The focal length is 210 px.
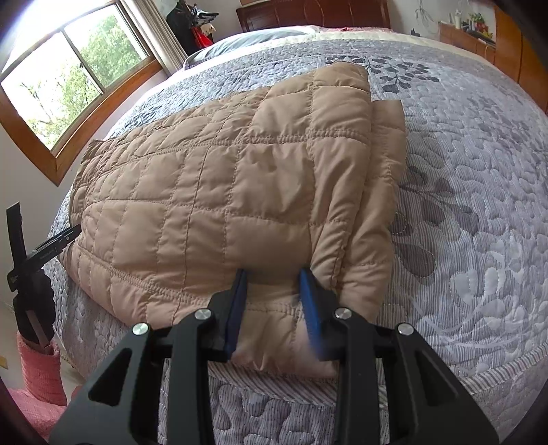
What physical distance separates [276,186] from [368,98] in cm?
10.4

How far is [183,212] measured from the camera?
127 mm

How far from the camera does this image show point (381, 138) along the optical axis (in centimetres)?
12.1

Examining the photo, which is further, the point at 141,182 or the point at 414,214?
the point at 141,182

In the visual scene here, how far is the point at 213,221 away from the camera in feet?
0.393

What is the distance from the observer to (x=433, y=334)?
86 millimetres

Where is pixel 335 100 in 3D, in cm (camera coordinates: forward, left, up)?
(12.8, -4.4, 9.1)

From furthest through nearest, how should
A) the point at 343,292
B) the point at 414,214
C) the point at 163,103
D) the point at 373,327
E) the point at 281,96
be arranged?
1. the point at 163,103
2. the point at 281,96
3. the point at 414,214
4. the point at 343,292
5. the point at 373,327

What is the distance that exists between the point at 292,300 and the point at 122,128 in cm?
71.3

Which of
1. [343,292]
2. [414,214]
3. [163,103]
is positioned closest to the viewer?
[343,292]

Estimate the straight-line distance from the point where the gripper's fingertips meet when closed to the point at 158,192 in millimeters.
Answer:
111

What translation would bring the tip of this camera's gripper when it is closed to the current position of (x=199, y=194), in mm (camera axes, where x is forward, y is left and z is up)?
(0, 51, 57)

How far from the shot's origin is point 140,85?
1285 millimetres

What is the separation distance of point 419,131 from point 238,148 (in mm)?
169

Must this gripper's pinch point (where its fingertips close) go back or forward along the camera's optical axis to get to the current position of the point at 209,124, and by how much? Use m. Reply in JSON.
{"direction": "forward", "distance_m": 0.038}

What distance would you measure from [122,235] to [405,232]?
0.208 meters

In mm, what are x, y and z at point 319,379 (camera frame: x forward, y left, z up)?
(96, -26, -89)

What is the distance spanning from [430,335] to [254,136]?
0.573 feet

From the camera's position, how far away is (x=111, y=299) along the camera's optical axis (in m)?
0.127

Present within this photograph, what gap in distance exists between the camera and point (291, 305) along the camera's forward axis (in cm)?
10.1

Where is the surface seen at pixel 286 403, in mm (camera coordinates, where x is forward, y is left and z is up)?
(93, -7, -107)

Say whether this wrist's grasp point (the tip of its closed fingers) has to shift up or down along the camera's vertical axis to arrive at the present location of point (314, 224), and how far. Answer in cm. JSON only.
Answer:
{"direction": "up", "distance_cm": 3.7}

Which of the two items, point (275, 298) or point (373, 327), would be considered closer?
point (373, 327)

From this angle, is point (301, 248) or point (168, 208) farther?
point (168, 208)

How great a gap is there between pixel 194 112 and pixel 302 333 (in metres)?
0.238

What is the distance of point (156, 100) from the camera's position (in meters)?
0.493

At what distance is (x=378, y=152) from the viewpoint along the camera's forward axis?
0.382 ft
